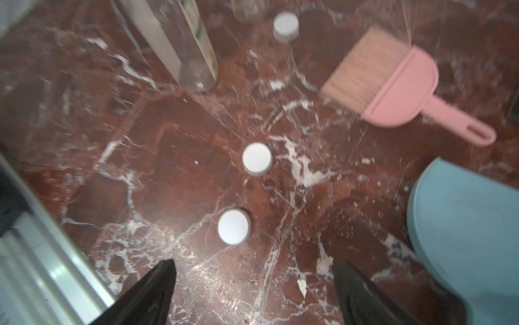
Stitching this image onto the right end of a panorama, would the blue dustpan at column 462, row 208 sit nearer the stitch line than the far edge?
No.

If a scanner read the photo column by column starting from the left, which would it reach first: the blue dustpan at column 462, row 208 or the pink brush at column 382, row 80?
The pink brush.

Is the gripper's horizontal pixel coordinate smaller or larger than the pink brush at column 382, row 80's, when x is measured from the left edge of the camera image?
Smaller.

